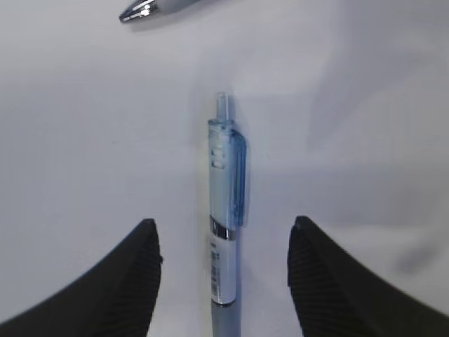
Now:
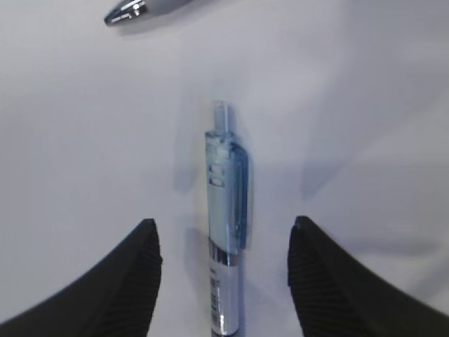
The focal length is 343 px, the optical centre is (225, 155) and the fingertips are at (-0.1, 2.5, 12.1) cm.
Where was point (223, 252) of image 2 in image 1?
[223, 227]
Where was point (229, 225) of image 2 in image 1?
[228, 203]
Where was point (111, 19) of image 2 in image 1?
[123, 18]
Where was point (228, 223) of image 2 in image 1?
[227, 201]
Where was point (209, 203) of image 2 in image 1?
[210, 184]
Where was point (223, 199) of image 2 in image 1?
[223, 180]
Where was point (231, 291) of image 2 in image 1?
[230, 264]
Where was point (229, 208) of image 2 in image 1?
[229, 187]
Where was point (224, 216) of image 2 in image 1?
[224, 195]
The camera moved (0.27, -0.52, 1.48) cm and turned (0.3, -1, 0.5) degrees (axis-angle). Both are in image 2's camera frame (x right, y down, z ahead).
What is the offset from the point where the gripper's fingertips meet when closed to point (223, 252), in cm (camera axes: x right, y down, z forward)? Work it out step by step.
Same point in image 1: (223, 227)
Lens distortion: small
Without the rotation = (223, 227) rotated by (-0.3, 1, -0.5) degrees = (230, 229)
Disparity in y = 229 - 252 = -23 px
Pixels from centre = 229 - 155 = 74 px
Depth = (focal length * move down - pixels from centre * move ahead) / disparity = (343 * (-0.52) - 74 * 1.48) / (-23) = (-178.36 - 109.52) / (-23) = -287.88 / (-23) = 12.5 cm
Right of the camera = (x - centre x) * depth / focal length = (223 - 225) * 12.5 / 343 = -0.1 cm
Down from the camera = (y - centre y) * depth / focal length = (252 - 155) * 12.5 / 343 = 3.5 cm
From the fingertips = (right, down, depth) - fingertips = (-0.1, 3.5, 12.5) - (-0.1, 2.5, 12.1) = (0.0, 1.0, 0.4) cm
Between the fingers? maybe
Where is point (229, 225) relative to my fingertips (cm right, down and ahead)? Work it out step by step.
Same point in image 1: (228, 203)
Lens distortion: small
Without the rotation = (228, 203) rotated by (-0.3, 1, -0.5) degrees = (234, 205)
Disparity in y = 205 - 225 = -20 px
Pixels from centre = 205 - 155 = 50 px
Depth = (focal length * move down - pixels from centre * move ahead) / disparity = (343 * (-0.52) - 50 * 1.48) / (-20) = (-178.36 - 74) / (-20) = -252.36 / (-20) = 12.6 cm
Right of the camera = (x - centre x) * depth / focal length = (229 - 225) * 12.6 / 343 = 0.1 cm
Down from the camera = (y - centre y) * depth / focal length = (225 - 155) * 12.6 / 343 = 2.6 cm
From the fingertips = (right, down, depth) - fingertips = (0.1, 2.6, 12.6) - (-0.1, 2.5, 12.1) = (0.2, 0.1, 0.5) cm
Between the fingers? yes
